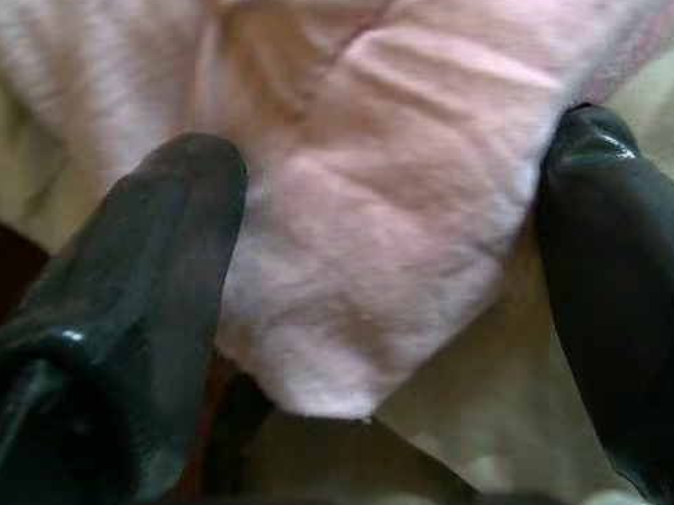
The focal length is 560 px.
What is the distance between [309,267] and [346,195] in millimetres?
13

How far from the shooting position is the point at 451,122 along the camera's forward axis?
0.077 meters

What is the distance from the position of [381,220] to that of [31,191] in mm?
87

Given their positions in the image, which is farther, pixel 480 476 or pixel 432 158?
pixel 480 476

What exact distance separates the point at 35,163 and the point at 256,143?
0.060 meters

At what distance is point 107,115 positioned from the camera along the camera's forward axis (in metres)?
0.100

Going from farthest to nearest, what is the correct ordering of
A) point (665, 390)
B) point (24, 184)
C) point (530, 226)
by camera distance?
point (24, 184) → point (530, 226) → point (665, 390)

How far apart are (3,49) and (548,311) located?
109 mm

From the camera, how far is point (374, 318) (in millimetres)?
87

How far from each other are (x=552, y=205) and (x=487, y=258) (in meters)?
0.012

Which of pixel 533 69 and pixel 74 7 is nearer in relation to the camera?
pixel 533 69

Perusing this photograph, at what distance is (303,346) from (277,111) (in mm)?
39

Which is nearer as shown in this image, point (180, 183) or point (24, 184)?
point (180, 183)

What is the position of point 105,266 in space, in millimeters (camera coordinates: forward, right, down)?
(59, -24, 1)

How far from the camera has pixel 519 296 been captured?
0.088 metres

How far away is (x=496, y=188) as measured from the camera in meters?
0.078

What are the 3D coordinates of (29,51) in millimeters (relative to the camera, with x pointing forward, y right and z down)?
(103, -57, -37)

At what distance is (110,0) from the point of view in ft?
0.310

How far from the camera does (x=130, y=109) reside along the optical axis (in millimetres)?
100

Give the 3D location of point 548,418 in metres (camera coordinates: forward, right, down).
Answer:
(0.093, 0.036, 0.028)

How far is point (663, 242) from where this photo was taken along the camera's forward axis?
59 millimetres

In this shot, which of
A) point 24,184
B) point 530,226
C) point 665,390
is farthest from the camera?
point 24,184

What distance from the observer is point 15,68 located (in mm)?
105
